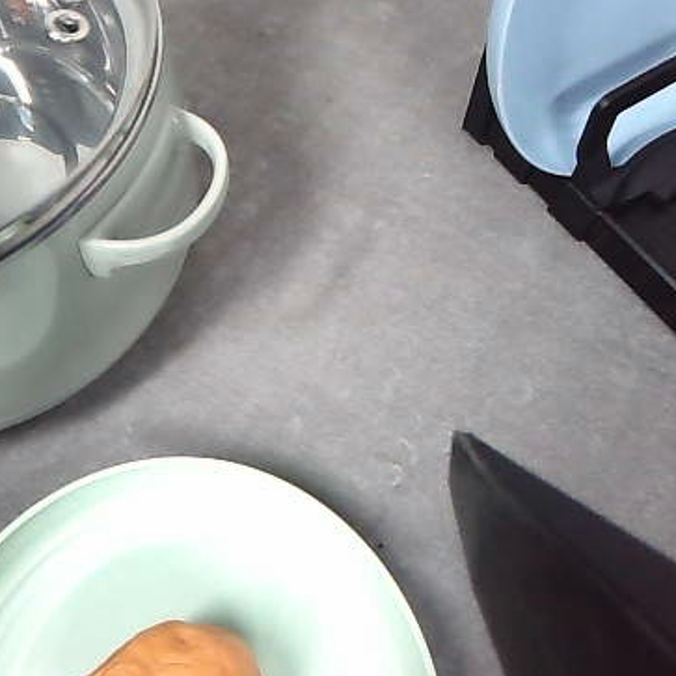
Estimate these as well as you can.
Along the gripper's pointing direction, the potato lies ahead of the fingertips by 12 cm.
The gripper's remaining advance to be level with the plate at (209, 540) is 19 cm.
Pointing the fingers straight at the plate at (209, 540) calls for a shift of 0 cm left and 17 cm down.
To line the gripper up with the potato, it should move 1 cm left and 16 cm down.
